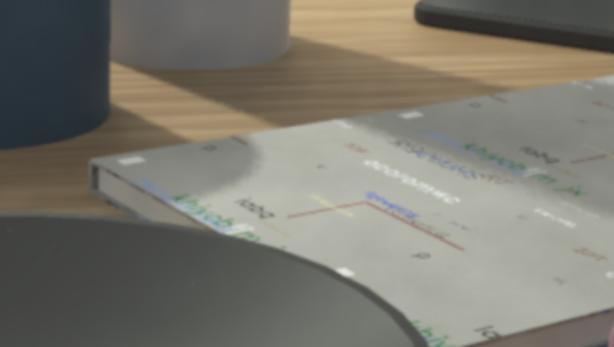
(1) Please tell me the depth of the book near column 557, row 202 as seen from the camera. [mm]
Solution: 482 millimeters.
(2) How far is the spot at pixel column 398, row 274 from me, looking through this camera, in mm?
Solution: 427 millimeters.
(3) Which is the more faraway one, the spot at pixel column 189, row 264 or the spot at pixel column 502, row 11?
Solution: The spot at pixel column 502, row 11.
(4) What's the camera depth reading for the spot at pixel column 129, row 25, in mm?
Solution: 630 millimeters.
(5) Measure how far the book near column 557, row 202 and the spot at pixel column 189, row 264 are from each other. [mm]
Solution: 122 millimeters.
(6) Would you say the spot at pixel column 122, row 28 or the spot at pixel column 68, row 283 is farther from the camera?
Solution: The spot at pixel column 122, row 28.
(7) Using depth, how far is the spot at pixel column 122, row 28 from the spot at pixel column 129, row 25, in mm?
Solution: 3 millimeters.
